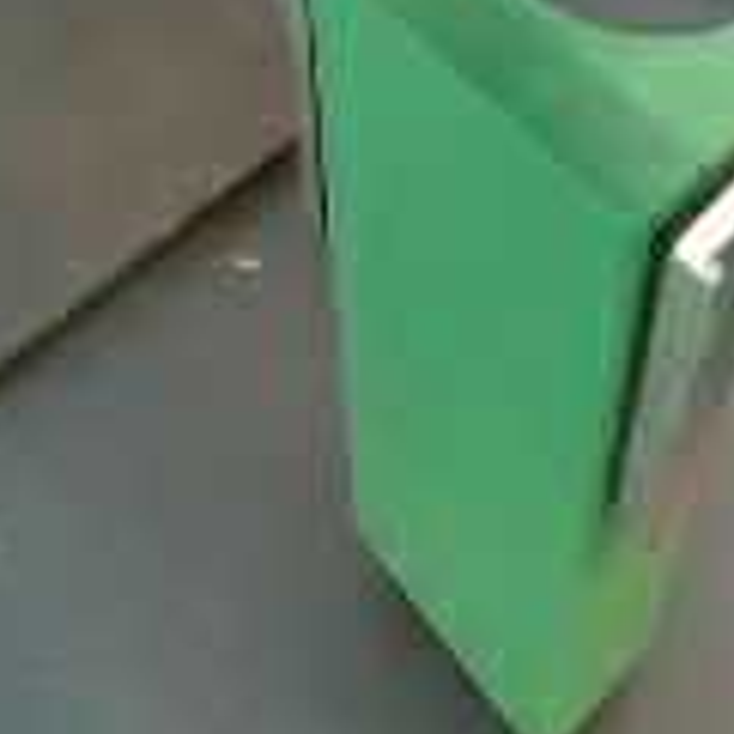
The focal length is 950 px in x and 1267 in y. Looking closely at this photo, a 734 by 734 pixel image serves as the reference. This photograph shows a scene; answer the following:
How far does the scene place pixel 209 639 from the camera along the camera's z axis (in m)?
0.206

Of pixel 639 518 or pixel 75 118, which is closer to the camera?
pixel 639 518

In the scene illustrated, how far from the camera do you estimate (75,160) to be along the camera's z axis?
9.75 inches

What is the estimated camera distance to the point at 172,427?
236 mm

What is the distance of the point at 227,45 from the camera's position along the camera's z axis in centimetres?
26.7

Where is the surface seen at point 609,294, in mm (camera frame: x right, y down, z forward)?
(30, -7, 116)

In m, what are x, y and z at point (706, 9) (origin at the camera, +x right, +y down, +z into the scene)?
(0.112, -0.088, 0.315)

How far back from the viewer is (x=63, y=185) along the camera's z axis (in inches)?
9.68

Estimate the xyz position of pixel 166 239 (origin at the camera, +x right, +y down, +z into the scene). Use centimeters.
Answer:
(-5.2, -2.5, 25.9)

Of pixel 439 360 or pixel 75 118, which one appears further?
pixel 75 118

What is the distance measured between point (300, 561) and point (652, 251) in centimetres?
12.0

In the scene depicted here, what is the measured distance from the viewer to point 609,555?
15.3cm

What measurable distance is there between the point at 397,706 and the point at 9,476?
4.07 inches

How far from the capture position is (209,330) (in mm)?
252

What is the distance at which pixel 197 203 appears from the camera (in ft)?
0.859

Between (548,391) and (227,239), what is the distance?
0.497 feet

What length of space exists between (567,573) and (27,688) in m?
0.119

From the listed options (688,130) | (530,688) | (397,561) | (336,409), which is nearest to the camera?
(688,130)

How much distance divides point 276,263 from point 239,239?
0.51 inches

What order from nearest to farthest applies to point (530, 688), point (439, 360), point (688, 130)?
point (688, 130), point (439, 360), point (530, 688)

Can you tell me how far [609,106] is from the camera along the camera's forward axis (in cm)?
12.1

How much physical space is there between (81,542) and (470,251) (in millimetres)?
122

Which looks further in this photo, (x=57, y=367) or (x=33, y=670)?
(x=57, y=367)
